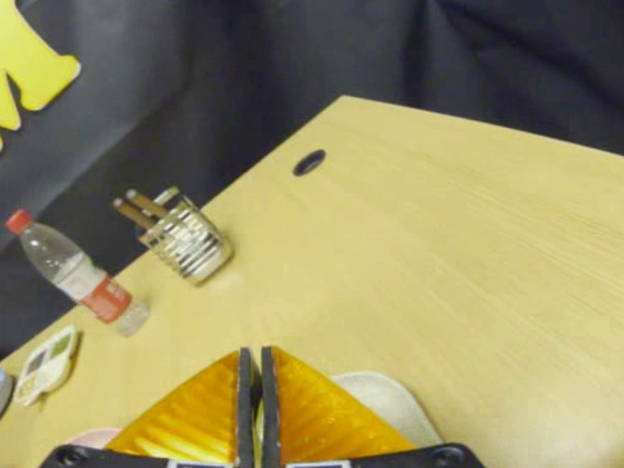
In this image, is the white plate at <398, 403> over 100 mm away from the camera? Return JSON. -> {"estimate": true}
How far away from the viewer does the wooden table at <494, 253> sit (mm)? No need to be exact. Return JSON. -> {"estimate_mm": 298}
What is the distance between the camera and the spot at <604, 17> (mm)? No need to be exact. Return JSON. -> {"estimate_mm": 453}
